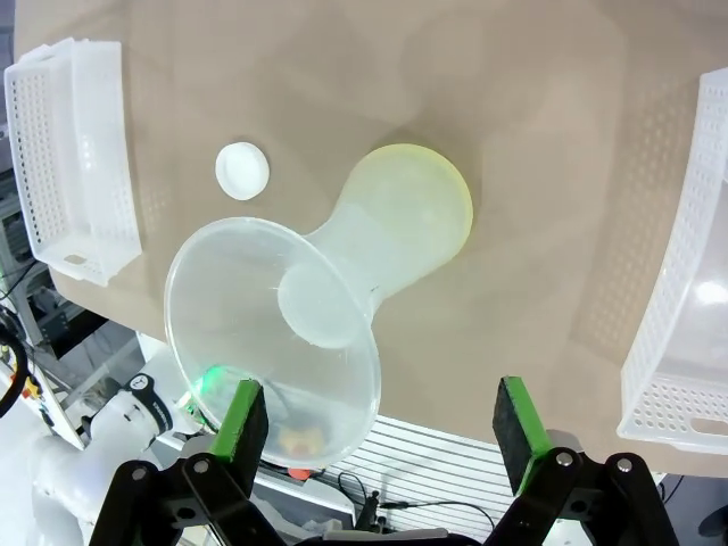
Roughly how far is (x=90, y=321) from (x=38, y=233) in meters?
1.88

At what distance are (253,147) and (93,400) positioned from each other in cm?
297.8

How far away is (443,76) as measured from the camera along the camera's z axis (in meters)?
0.28

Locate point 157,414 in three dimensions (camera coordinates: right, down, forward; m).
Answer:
(-0.378, 0.245, 0.659)

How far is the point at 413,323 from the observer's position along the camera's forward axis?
15.15 inches

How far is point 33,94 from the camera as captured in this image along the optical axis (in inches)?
15.40

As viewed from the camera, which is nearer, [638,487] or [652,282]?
[638,487]

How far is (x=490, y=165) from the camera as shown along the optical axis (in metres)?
0.30

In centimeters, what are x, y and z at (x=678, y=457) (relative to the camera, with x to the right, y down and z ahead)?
(35.2, 20.0, 33.8)

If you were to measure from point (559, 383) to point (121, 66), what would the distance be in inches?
22.59

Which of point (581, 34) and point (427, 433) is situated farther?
point (427, 433)

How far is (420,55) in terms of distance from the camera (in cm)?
27.6

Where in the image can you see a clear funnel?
(274, 341)

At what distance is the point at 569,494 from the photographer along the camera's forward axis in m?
0.09

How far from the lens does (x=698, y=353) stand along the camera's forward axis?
28.9 cm

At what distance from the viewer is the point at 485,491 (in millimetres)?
660

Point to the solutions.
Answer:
(428, 195)

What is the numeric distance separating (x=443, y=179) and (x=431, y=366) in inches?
7.46

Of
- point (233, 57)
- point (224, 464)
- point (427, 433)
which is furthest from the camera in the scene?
point (427, 433)
